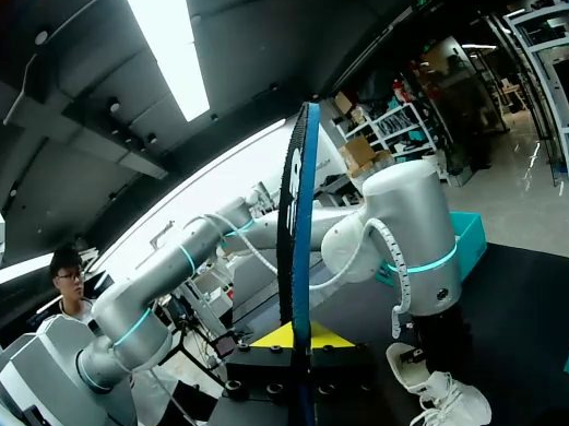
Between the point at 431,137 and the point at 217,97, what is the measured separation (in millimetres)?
3724

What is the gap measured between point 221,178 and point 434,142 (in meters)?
4.043

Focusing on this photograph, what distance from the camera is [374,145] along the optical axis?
4.236 m

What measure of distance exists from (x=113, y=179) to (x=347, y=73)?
5191 mm

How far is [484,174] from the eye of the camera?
7.718ft

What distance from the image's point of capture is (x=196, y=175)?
181.49 inches

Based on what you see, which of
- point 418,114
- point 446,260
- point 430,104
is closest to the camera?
point 446,260

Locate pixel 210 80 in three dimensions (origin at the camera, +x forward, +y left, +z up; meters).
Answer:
(3.145, 1.228, 2.170)

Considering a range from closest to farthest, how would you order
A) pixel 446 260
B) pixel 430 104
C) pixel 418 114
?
1. pixel 446 260
2. pixel 430 104
3. pixel 418 114

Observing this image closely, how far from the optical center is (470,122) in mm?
3323

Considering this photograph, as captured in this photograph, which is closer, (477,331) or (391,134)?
(477,331)

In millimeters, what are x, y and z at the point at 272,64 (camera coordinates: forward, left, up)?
(3711, 283, 2824)

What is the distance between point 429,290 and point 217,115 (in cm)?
510.0

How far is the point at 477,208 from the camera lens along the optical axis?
189.3 cm

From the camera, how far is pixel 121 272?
4.331m

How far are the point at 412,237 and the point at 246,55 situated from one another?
151.90 inches

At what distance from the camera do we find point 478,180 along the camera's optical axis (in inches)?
92.10

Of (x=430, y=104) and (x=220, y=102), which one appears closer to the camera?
(x=430, y=104)

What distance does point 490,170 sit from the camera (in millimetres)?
2288

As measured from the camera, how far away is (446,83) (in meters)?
3.509

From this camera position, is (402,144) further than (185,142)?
No

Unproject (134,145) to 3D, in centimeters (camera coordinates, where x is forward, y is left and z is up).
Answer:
(294.5, 235.0, 111.0)

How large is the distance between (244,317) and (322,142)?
435.7 cm
